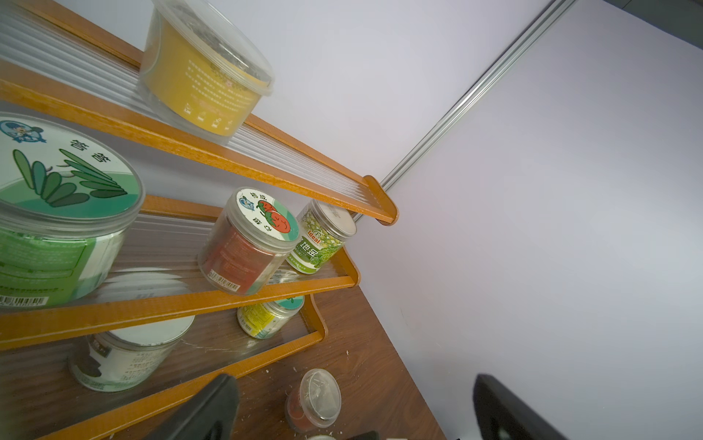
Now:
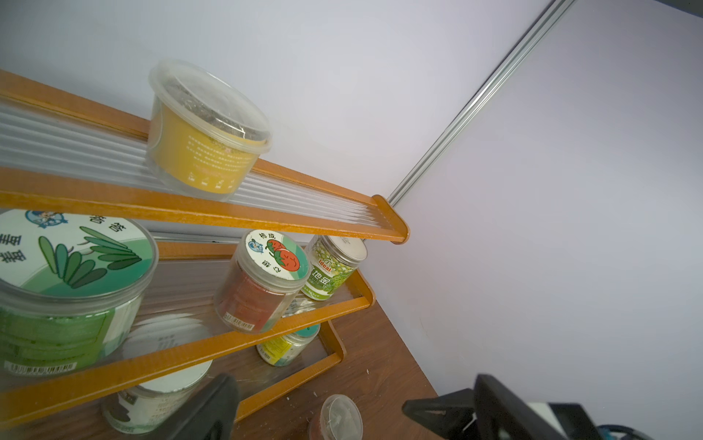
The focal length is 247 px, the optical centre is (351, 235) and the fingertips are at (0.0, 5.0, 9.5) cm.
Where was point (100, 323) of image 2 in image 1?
[78, 254]
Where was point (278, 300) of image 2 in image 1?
[267, 260]
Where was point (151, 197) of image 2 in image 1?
[144, 121]
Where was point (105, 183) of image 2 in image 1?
[95, 96]
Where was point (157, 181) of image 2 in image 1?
[150, 110]
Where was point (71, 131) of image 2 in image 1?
[55, 39]
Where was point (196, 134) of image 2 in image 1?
[197, 59]
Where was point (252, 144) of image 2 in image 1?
[255, 82]
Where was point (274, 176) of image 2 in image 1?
[269, 136]
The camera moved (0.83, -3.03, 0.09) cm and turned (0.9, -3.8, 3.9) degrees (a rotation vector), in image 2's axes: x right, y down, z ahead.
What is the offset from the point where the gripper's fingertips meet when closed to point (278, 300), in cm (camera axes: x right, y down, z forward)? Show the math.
Same point in image 1: (267, 260)
Lens distortion: small, but non-square pixels can throw off triangulation
Depth ≈ 26.4 cm
Right of the camera ≈ -7.8 cm
Down from the camera ≈ 6.4 cm
From the fingertips = (right, down, depth) − fingertips = (-7.8, 6.4, 26.4) − (0.0, 5.0, 9.5) = (-7.8, 1.4, 16.9) cm
Would closing now pinch that exact spot? no
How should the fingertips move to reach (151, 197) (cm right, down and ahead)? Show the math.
Same point in image 1: (144, 121)
Lens distortion: small, but non-square pixels can throw off triangulation
Depth ≈ 15.2 cm
Right of the camera = (x − centre x) × depth / focal length = (151 − 351) × 15.2 / 247 = -12.3 cm
Down from the camera = (y − centre y) × depth / focal length = (197 − 235) × 15.2 / 247 = -2.3 cm
From the fingertips = (right, down, depth) − fingertips = (-12.3, -2.3, 15.2) − (0.0, 5.0, 9.5) = (-12.3, -7.3, 5.7) cm
Would closing now pinch that exact spot? no
